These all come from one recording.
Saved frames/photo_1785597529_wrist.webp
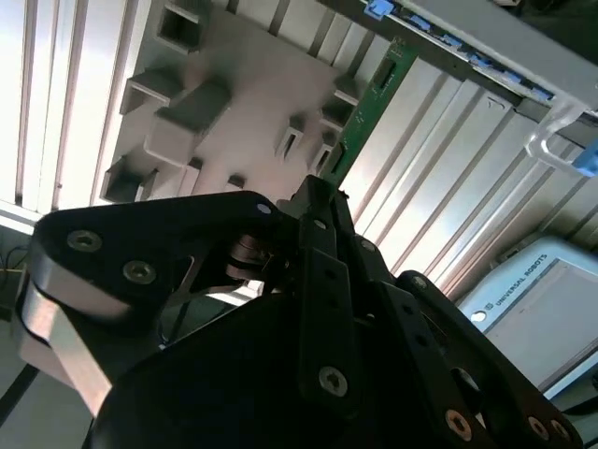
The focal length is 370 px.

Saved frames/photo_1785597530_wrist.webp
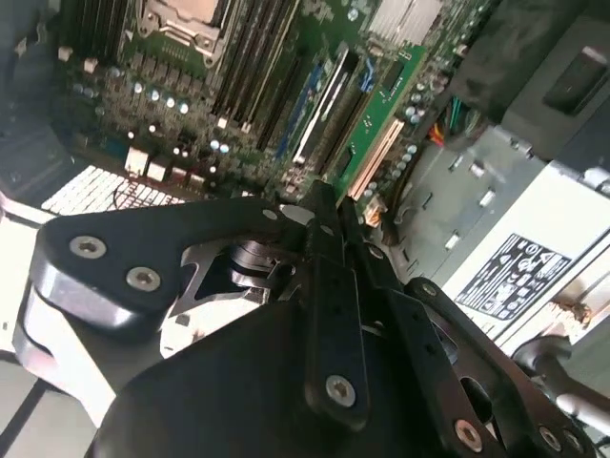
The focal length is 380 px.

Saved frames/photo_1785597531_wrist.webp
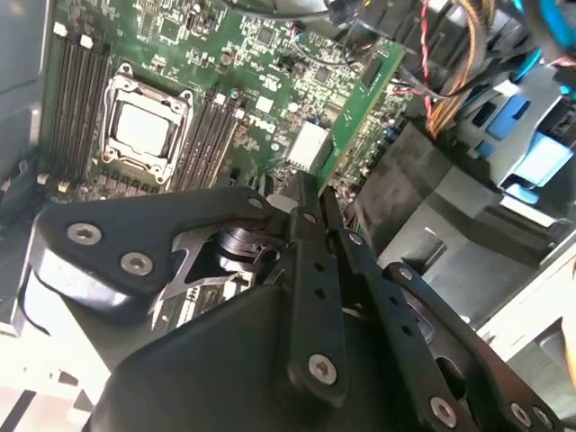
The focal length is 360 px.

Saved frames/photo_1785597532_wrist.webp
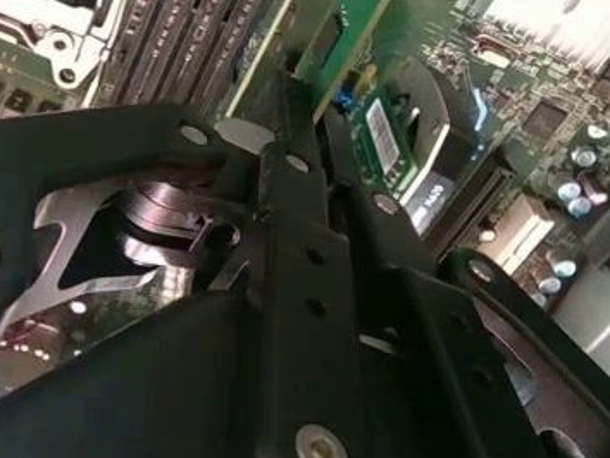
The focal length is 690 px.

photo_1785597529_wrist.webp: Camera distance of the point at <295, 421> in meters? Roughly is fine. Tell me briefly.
Close to 0.06m.
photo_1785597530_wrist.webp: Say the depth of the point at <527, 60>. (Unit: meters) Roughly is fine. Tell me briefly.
Around 0.23m.
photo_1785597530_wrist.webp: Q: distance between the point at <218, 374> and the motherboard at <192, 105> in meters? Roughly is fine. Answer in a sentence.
I get 0.32m.
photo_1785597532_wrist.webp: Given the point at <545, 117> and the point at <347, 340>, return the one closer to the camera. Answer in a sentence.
I'd say the point at <347, 340>.
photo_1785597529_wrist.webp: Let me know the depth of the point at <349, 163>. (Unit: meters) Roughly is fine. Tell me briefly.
Estimated at 0.16m.
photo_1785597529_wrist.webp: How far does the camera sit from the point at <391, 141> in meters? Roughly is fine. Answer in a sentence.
Its depth is about 0.37m.
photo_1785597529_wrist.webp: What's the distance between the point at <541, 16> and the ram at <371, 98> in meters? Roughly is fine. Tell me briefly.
Looks like 0.19m.
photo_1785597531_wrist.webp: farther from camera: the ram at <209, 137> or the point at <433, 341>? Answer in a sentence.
The ram at <209, 137> lies farther out.
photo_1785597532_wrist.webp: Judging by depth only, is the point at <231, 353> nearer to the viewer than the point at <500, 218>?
yes
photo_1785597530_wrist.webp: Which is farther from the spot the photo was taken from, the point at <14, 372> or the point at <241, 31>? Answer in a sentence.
The farther one is the point at <14, 372>.
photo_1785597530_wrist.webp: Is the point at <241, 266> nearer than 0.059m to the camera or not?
no
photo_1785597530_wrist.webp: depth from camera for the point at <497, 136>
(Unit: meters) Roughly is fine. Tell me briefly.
Approximately 0.26m.
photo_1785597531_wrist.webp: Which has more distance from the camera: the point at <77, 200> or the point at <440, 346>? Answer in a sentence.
The point at <77, 200> is deeper.
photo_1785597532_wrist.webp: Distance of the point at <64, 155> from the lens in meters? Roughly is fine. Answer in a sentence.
That's 0.09m.
